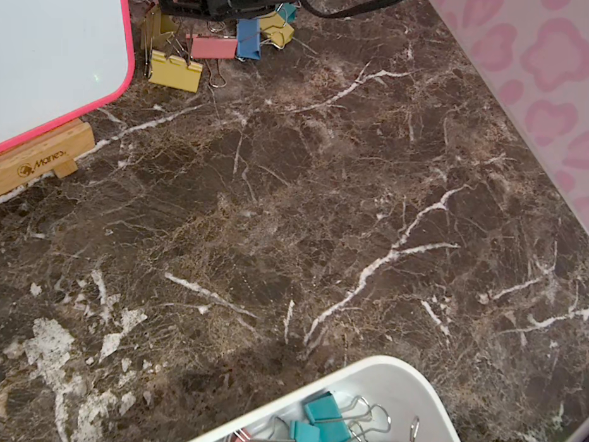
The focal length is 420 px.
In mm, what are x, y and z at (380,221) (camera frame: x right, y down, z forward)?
(83, 1, 469)

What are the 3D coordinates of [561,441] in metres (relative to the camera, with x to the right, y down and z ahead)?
(0.251, 0.202, 0.466)

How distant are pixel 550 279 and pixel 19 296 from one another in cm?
56.0

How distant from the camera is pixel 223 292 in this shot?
356 mm

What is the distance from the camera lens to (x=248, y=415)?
26.4cm

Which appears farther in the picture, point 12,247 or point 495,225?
point 495,225

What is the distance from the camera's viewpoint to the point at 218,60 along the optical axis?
0.452 m

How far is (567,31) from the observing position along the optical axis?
660 millimetres

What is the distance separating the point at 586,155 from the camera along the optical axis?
686mm

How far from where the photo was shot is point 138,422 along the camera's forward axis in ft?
0.943

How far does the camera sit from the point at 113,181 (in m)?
0.346

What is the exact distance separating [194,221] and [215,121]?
108mm

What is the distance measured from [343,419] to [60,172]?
29.1 cm

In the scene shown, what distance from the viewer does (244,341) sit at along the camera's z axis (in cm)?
34.9

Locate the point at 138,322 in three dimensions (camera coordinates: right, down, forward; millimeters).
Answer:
(-123, 74, 313)

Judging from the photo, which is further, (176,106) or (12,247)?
(176,106)

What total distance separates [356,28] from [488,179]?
0.791 feet

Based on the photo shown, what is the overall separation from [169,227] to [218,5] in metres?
0.168

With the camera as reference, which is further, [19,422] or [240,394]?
[240,394]

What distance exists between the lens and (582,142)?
685 mm

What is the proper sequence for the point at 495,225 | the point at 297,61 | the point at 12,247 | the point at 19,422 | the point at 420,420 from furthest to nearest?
1. the point at 495,225
2. the point at 297,61
3. the point at 420,420
4. the point at 12,247
5. the point at 19,422

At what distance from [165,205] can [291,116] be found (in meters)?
0.178

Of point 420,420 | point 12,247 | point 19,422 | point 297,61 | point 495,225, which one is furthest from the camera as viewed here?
point 495,225
